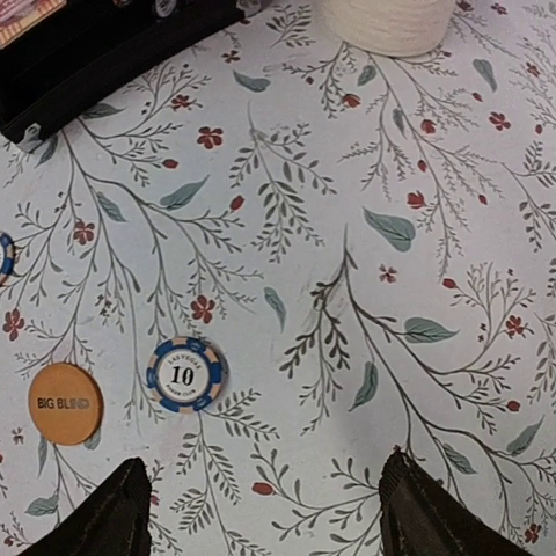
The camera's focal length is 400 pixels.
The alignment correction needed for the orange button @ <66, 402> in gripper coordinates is 11.0 cm left and 6.2 cm down.
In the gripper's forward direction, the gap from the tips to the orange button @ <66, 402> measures 8.7 cm.
